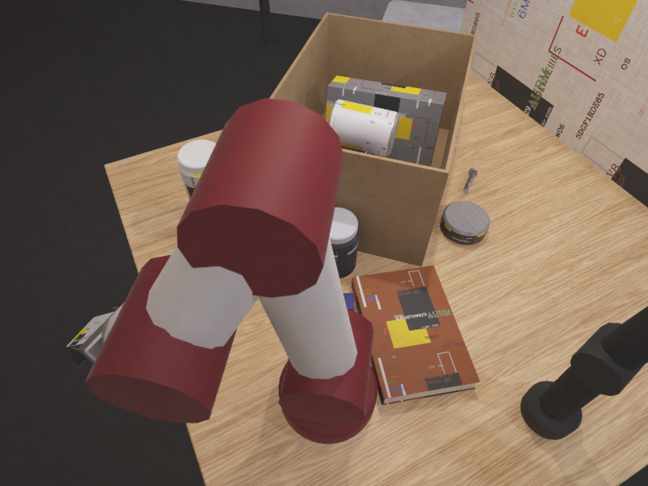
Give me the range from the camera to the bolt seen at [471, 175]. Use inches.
About 36.5 in.
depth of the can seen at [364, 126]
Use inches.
About 29.2 in.
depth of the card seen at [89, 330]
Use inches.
About 24.5 in.
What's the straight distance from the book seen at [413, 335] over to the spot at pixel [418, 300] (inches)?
About 2.5 in.
